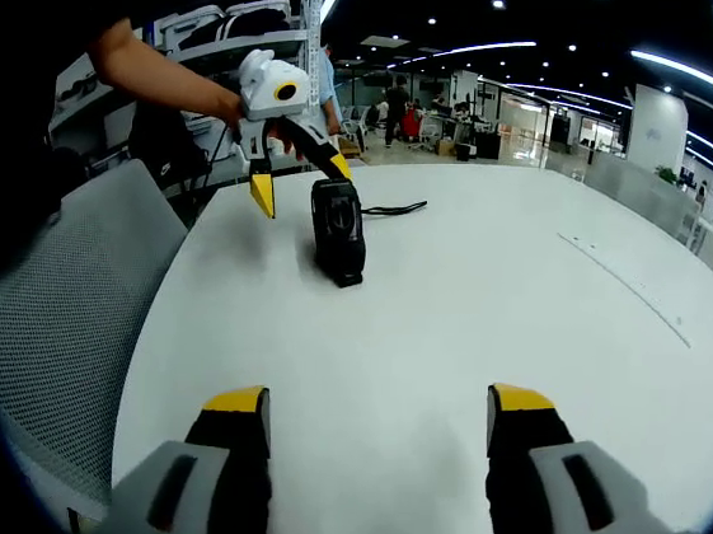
Query: Checking: how far is pixel x=511, y=123 from my camera right now?
1) 2.41 metres
2) 4.43 metres
Result: 2)
Query: Pixel x=525, y=307 — depth?
1) 0.09 metres
2) 0.22 metres
3) 0.14 metres
4) 0.05 metres
Result: 2)
Query: Next: pixel x=414, y=276 or pixel x=364, y=56, which is closer to the camera?
1) pixel x=414, y=276
2) pixel x=364, y=56
Result: 1)
Query: Please report the distance between the lens and pixel x=553, y=134.
1) 1.95 metres
2) 4.12 metres
Result: 2)
Query: Estimate the distance between the camera and pixel x=505, y=69.
1) 4.05 metres
2) 10.37 metres
3) 6.48 metres
Result: 1)
Query: Is the separation between pixel x=357, y=392 and the camera under 0.13 metres?
1) Yes
2) No
Result: 2)
Query: How distant is pixel x=414, y=276 from pixel x=357, y=392?
1) 0.05 metres
2) 0.08 metres
3) 0.14 metres
4) 0.03 metres
Result: 3)
Query: distance between pixel x=553, y=134 and pixel x=364, y=56?
1) 8.70 metres
2) 2.34 metres
3) 16.77 metres
4) 4.51 metres
Result: 4)
